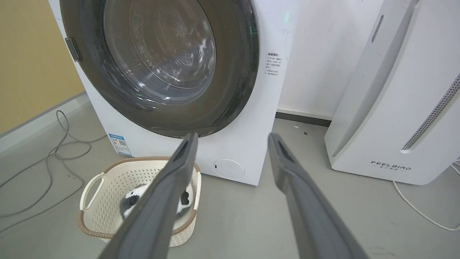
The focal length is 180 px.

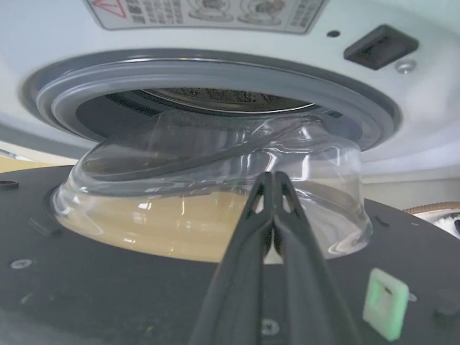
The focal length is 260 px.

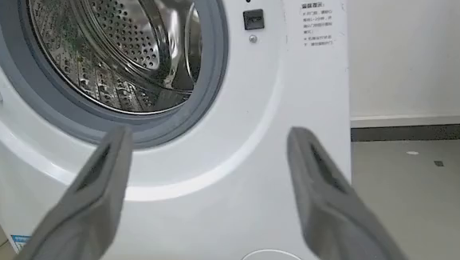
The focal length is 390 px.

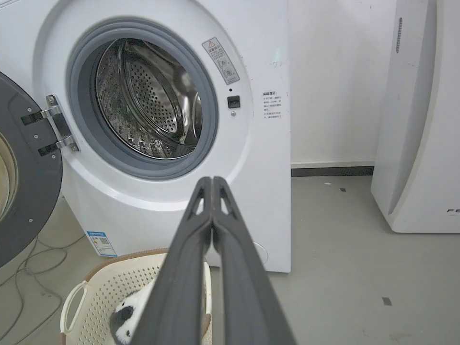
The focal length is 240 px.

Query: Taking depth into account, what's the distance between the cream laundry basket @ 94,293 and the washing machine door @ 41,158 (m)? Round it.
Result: 0.34
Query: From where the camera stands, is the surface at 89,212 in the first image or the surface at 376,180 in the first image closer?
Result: surface at 89,212 in the first image
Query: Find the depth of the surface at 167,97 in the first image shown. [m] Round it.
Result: 0.52
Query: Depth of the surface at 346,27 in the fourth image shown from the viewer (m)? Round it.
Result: 0.75
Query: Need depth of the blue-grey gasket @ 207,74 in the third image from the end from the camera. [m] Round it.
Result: 0.13
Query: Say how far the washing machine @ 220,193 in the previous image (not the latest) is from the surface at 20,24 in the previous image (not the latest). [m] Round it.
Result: 0.38
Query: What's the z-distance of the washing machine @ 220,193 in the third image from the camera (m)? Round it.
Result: 0.55
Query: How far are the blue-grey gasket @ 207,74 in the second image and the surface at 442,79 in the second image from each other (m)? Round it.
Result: 0.12
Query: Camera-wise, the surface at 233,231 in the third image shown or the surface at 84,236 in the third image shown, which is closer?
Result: surface at 84,236 in the third image shown
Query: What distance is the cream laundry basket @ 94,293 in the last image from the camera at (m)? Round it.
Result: 0.53
